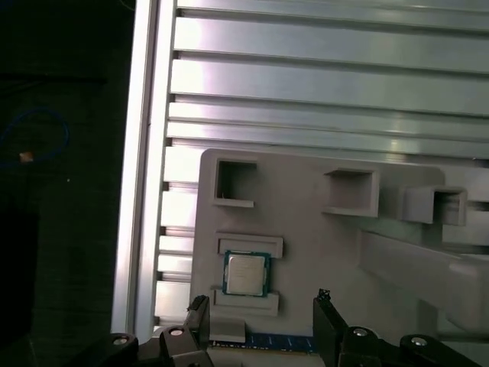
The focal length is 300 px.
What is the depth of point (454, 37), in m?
0.278
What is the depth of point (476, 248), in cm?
27.4
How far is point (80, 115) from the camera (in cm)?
114.0
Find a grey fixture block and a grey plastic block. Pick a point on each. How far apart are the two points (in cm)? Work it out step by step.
Grey fixture block: at (354, 186), depth ≈ 25.8 cm
Grey plastic block: at (226, 241), depth ≈ 25.5 cm
Offset in the image plane ≈ 11.8 cm
Depth offset = 25.8 − 25.5 = 0.3 cm
Straight-line distance = √(offset in the image plane² + depth offset²) = √(11.8² + 0.3²) = 11.8 cm
